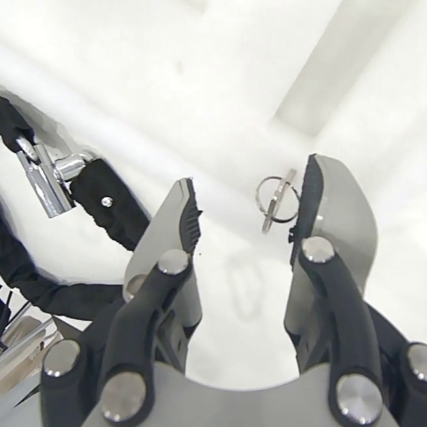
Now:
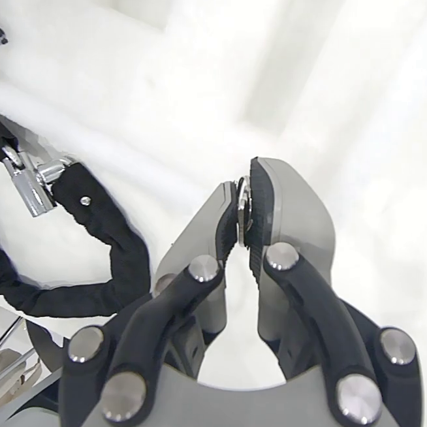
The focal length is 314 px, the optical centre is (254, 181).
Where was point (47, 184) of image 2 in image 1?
[66, 181]
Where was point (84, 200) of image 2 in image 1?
[105, 200]
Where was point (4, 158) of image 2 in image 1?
[19, 151]
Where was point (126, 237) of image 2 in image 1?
hidden
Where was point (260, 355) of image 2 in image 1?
[285, 372]
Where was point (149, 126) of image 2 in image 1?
[183, 130]
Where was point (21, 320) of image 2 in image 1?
hidden
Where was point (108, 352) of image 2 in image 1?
on the gripper
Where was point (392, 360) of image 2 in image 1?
on the gripper
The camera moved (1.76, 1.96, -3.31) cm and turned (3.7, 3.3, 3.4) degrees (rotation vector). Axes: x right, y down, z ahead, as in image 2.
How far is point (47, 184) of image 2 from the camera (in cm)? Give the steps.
Match in image 1: (66, 181)
Lens distortion: small
Corrected for the turn = (66, 181) rotated by (-3.7, -3.3, -3.4) degrees = (41, 214)
Shift in y = 214 - 184 = 30 px
Pixels from centre = 214 - 181 = 33 px
Depth = (focal length * move down - pixels from centre * move ahead) / shift = (314 * 1.96 - 33 * (-3.31)) / 30 = (615.44 - (-109.23)) / 30 = 724.67 / 30 = 24.2 cm
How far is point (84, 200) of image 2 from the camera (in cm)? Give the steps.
Match in image 1: (105, 200)
Lens distortion: small
Corrected for the turn = (105, 200) rotated by (-3.7, -3.3, -3.4) degrees = (83, 231)
Shift in y = 231 - 200 = 31 px
Pixels from centre = 231 - 181 = 50 px
Depth = (focal length * move down - pixels from centre * move ahead) / shift = (314 * 1.96 - 50 * (-3.31)) / 31 = (615.44 - (-165.5)) / 31 = 780.94 / 31 = 25.2 cm
